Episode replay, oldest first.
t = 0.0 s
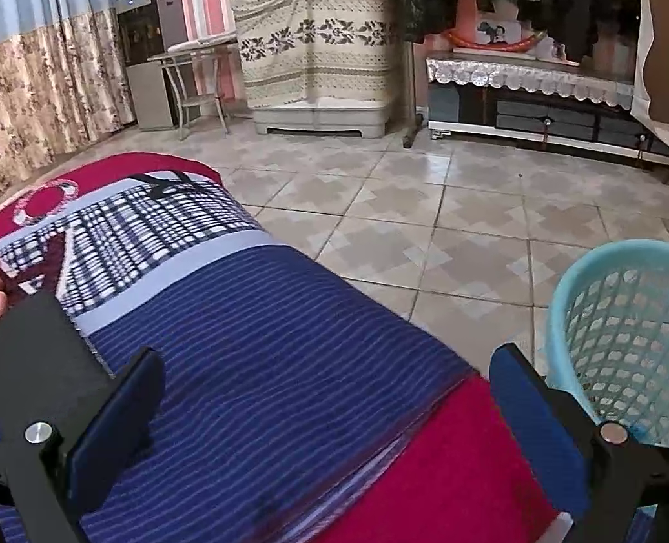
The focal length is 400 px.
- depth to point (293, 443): 6 in.
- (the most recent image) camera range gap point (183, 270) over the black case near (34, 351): 3 in.
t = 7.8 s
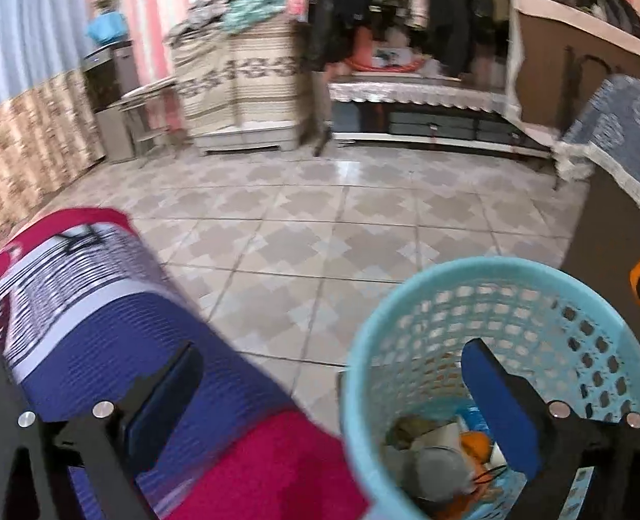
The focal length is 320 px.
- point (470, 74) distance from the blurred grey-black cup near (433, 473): 83 in.
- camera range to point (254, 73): 60 in.
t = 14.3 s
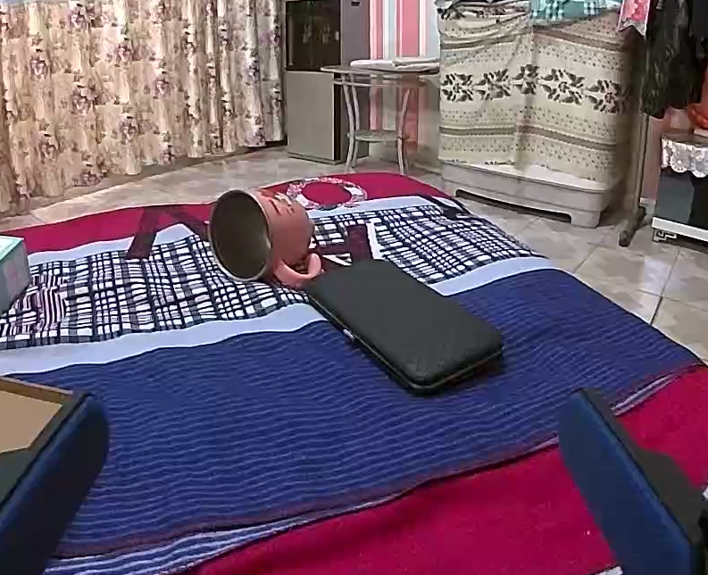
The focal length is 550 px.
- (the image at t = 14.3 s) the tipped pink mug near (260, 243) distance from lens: 18 in.
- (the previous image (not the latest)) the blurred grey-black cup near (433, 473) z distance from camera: 10 in.
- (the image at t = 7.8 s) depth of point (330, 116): 73 in.
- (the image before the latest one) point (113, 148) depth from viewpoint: 85 in.
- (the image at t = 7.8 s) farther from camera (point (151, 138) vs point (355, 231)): Point (151, 138).
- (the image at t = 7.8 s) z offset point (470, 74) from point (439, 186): 9 in.
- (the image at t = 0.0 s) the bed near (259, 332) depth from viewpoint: 9 in.
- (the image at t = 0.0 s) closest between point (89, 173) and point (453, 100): Point (89, 173).
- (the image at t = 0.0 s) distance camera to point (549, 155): 64 in.
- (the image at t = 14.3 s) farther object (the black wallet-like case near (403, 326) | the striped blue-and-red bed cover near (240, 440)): The black wallet-like case.
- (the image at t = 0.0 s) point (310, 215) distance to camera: 52 in.
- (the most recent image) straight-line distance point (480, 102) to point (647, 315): 44 in.
